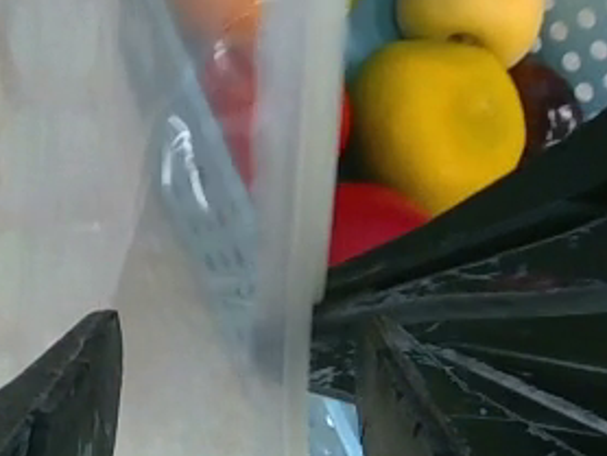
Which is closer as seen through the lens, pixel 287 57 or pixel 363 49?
pixel 287 57

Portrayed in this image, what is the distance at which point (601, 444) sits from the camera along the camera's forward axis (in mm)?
154

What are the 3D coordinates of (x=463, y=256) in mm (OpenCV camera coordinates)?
(26, 5, 145)

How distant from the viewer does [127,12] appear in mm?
334

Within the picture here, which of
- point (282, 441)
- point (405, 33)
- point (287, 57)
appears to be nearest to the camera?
point (287, 57)

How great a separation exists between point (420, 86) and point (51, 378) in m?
0.240

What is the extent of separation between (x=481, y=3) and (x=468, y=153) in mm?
66

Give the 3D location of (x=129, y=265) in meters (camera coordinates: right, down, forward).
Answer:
(-0.067, 0.014, 0.325)

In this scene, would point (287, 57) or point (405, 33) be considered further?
point (405, 33)

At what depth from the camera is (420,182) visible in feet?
1.081

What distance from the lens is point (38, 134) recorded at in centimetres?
31.6

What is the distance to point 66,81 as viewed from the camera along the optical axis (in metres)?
0.324

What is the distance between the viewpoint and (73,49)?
1.072ft

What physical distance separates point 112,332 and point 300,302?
3.4 centimetres

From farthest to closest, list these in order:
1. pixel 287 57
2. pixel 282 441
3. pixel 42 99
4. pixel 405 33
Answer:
pixel 405 33 → pixel 42 99 → pixel 282 441 → pixel 287 57

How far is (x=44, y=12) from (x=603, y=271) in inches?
10.28

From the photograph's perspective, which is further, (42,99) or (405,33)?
(405,33)

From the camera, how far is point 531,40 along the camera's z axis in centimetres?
36.8

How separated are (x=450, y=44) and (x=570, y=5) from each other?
7.3 centimetres

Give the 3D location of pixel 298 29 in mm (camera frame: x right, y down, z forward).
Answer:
(-1, -32, 137)

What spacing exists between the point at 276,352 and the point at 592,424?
56mm

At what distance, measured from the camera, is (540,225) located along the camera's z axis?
138mm

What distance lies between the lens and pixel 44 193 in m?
0.314
